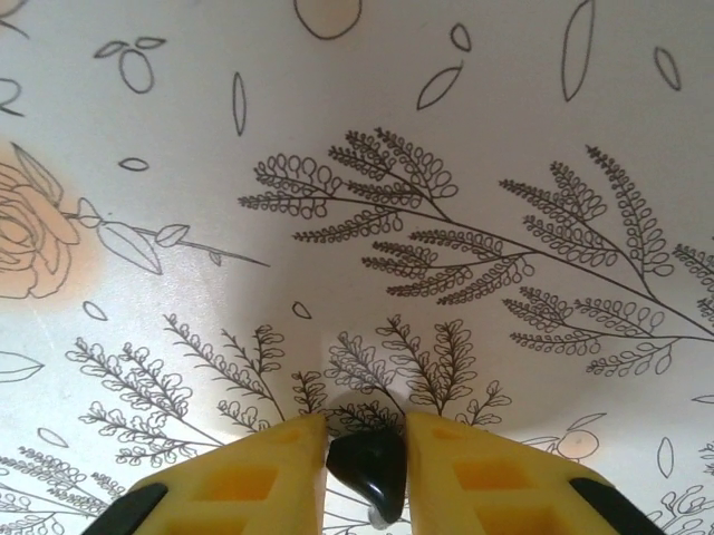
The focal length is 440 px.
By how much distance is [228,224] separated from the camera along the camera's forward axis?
0.234 feet

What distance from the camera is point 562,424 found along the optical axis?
9.3 centimetres

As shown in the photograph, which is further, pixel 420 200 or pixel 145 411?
pixel 145 411

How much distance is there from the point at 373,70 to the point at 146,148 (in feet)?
0.118

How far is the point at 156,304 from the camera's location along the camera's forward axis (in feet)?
0.257

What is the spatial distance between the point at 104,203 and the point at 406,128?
0.049 meters

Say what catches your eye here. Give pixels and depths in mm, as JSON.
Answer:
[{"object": "tiny black earbud", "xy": [369, 469], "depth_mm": 87}]

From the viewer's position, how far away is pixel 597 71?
0.202ft

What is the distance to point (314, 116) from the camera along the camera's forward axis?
0.064 metres

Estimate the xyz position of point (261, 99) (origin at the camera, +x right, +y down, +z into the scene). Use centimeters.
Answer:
(-1.4, -2.4, 6.3)

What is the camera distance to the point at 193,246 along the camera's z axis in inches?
2.88

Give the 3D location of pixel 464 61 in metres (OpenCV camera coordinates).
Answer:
(0.015, -0.029, 0.061)

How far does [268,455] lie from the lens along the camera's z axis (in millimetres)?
72

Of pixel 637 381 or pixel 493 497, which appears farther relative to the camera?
pixel 637 381

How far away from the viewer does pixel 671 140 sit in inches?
2.60

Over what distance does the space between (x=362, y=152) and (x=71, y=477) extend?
0.325 ft

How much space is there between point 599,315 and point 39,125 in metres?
0.098
